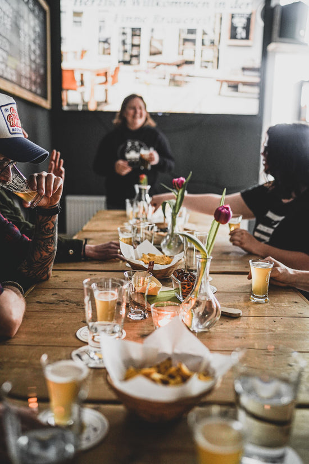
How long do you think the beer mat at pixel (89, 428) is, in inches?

Roughly 4.5 inches

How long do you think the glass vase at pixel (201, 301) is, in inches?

Roughly 6.5 inches

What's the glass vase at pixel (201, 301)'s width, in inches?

Roughly 3.1 inches

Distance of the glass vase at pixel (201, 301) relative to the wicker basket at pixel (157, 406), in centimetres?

Roughly 46.8 centimetres

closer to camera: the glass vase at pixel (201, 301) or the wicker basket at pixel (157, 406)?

The wicker basket

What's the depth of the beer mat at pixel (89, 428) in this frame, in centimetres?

Roughly 104.2 centimetres

